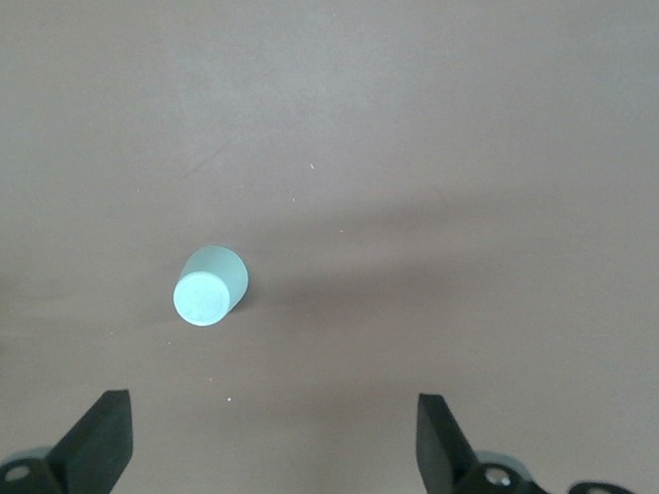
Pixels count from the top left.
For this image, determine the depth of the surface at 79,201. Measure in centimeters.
About 53.9 centimeters.
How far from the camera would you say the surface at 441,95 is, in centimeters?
That's 52.6 centimeters.
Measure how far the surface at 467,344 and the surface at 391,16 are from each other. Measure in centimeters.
It's about 38.1 centimeters.
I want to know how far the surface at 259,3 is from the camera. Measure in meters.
Maybe 0.501 meters.
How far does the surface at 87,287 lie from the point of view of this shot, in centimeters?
I'd say 56.0 centimeters.
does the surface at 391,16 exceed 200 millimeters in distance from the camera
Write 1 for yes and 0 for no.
1
